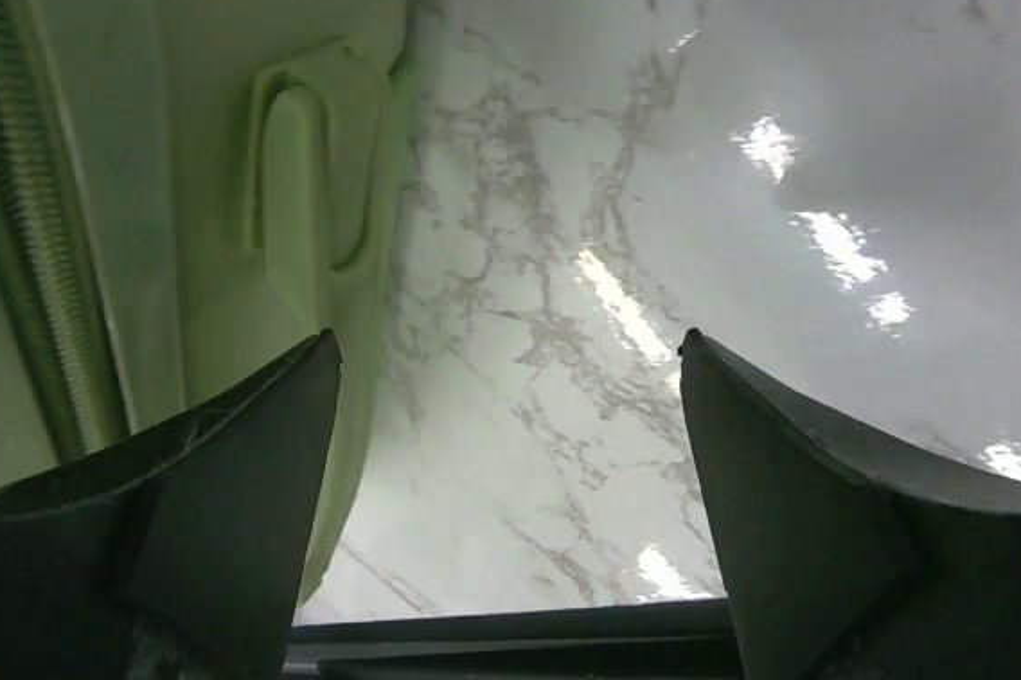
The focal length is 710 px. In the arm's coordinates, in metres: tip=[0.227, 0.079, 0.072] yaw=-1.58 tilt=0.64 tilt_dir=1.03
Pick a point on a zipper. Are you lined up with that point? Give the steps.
Zipper: at (76, 378)
Where the gripper would land, going straight down: (632, 224)
Gap right in the image ≈ -0.057 m
Gap up in the image ≈ 0.007 m (measured in the arm's xy plane; from this camera angle, the point appears below the landing spot)
Image right, in the arm's axes = (cos(yaw), sin(yaw)) = (cos(-1.58), sin(-1.58)) = (-0.009, -1.000)
Image up, in the arm's axes = (-sin(yaw), cos(yaw)) = (1.000, -0.009)
Move = gap right * image right + gap up * image up = -0.057 * (-0.009, -1.000) + 0.007 * (1.000, -0.009) = (0.008, 0.057) m
Goal = tip + move = (0.227, 0.079) + (0.008, 0.057) = (0.235, 0.136) m
Length of the move = sqrt(0.008^2 + 0.057^2) = 0.058 m
Lined up (within 0.02 m)? 0.058 >= 0.02, so no
